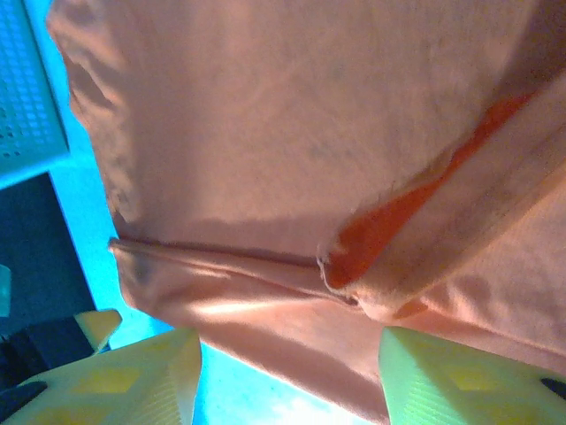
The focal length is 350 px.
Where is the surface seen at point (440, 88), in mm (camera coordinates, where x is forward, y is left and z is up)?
(125, -57, 46)

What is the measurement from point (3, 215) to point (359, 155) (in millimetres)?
706

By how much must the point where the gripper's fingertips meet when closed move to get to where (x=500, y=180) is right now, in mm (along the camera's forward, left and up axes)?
(11, -64, 45)

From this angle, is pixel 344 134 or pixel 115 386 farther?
pixel 344 134

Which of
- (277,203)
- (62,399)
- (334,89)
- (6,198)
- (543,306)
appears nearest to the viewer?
(62,399)

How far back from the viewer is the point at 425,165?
13.6cm

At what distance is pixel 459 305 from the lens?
140 mm

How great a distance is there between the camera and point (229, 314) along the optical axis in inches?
11.05

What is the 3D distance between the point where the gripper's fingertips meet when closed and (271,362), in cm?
17.9

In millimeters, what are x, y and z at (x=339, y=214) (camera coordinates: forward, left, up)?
(174, -27, 1)

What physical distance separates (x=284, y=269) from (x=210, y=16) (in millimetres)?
154

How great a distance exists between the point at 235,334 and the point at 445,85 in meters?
0.237

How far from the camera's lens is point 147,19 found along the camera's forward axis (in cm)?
24.7

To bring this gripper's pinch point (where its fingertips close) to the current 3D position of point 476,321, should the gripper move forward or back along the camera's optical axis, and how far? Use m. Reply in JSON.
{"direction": "forward", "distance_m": 0.045}

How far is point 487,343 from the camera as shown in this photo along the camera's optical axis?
0.137 metres

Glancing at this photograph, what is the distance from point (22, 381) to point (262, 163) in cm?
24.8

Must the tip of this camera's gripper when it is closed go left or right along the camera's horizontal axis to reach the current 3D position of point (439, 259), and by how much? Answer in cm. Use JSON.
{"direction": "right", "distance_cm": 4.9}

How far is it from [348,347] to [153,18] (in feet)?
0.829

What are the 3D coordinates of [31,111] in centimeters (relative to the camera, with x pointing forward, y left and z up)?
(43.5, 32.2, 13.3)

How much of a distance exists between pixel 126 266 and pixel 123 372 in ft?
1.177

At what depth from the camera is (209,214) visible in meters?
0.263

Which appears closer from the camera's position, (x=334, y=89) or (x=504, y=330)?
(x=504, y=330)

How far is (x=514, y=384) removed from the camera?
6.3 centimetres

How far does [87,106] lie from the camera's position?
0.375m

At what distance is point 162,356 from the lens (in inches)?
2.89

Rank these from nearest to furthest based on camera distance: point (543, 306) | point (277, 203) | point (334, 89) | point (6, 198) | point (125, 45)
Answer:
1. point (543, 306)
2. point (334, 89)
3. point (277, 203)
4. point (125, 45)
5. point (6, 198)
